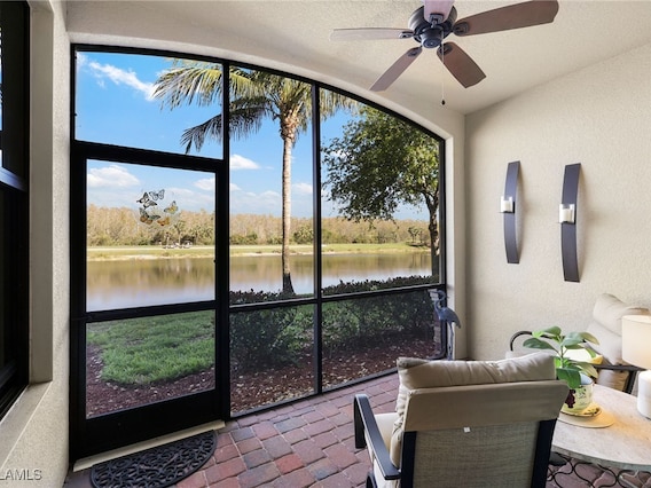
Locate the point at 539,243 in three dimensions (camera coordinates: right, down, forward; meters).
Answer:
(2.38, -0.01, 3.49)

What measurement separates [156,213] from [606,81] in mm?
4276

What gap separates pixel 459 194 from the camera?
420 centimetres

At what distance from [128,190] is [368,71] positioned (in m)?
2.54

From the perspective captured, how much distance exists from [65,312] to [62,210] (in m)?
0.68

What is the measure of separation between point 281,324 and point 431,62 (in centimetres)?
297

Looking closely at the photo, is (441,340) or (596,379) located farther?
(441,340)

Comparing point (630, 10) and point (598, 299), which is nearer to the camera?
point (630, 10)

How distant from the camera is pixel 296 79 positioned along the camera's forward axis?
3.22 meters

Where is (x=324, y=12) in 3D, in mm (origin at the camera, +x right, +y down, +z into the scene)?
(-3, -1766, 2401)

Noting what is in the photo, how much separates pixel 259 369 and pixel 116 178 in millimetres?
2050

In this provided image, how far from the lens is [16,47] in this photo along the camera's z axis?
1.64m

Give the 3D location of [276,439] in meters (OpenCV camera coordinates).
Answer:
(-0.39, 1.55, 2.51)

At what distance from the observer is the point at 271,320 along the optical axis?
308cm

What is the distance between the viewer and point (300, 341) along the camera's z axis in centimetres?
325

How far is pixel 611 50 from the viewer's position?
2.85 metres

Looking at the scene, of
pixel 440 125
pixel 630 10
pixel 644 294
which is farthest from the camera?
pixel 440 125

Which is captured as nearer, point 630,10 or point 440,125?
point 630,10

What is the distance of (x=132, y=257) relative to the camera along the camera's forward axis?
2.47 m

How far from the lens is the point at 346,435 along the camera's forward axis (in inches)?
100

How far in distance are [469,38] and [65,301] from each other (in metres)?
3.71

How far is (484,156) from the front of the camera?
4.04 metres

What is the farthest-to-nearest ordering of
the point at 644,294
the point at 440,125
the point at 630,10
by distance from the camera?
the point at 440,125 → the point at 644,294 → the point at 630,10
